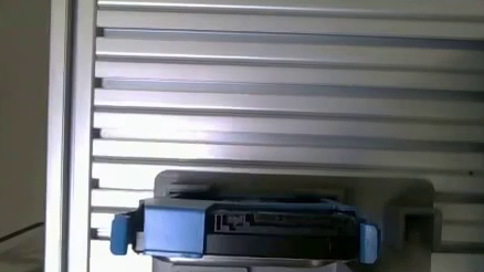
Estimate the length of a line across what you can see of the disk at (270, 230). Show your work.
Actual span ≈ 11.0 cm
Edges: (112, 227), (376, 233)
Span in pixels = √((376 - 112)² + (233 - 227)²) = 264 px
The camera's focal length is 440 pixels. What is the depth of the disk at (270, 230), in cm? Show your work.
Depth = focal length × actual span / span in pixels = 440 × 11.0 / 264 = 18.3 cm
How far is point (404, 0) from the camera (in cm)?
33.5
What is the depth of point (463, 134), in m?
0.339
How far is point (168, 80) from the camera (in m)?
0.342
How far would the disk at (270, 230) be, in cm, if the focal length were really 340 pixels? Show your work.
Depth = focal length × actual span / span in pixels = 340 × 11.0 / 264 = 14.2 cm
